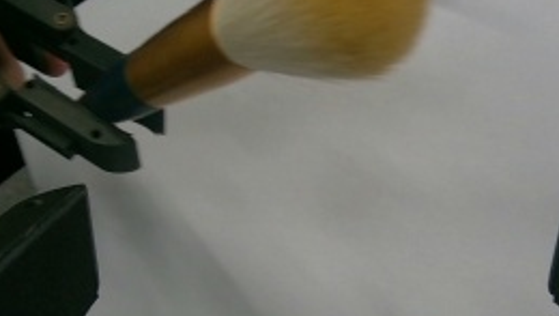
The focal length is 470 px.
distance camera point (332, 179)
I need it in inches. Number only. 9.2
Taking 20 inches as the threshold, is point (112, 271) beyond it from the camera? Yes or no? No.
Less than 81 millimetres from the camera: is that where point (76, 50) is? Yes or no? No.
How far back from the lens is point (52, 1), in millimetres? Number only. 166
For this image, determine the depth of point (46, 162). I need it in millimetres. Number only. 331
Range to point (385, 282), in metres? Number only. 0.194
